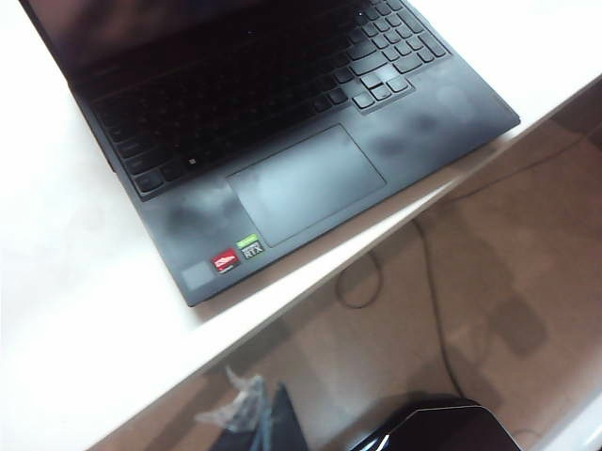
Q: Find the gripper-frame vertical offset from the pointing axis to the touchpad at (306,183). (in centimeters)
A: Down 6.8 cm
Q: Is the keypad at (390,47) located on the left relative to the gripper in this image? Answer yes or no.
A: No
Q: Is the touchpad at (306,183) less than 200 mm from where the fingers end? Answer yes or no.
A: No
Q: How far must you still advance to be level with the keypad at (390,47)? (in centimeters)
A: 41.9 cm
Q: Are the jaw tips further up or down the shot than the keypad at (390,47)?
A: Down
